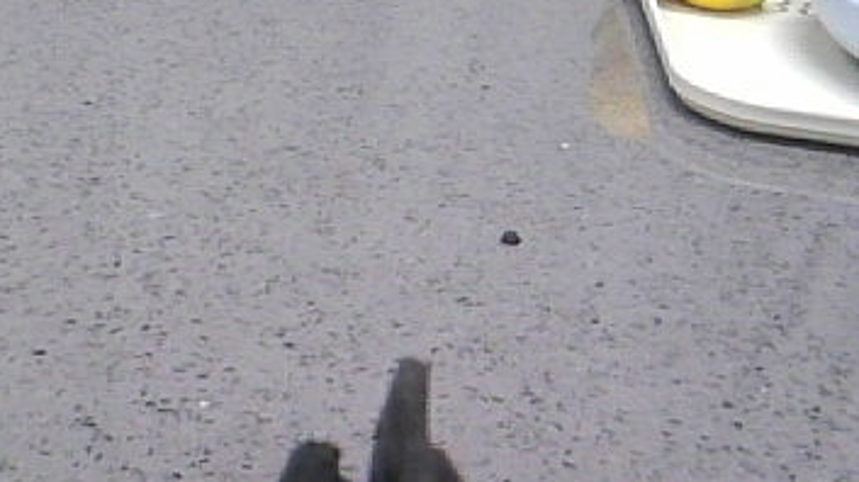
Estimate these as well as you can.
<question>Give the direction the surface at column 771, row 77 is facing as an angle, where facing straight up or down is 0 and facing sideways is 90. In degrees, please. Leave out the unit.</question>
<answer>1</answer>
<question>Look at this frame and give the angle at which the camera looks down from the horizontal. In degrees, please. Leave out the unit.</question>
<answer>27</answer>
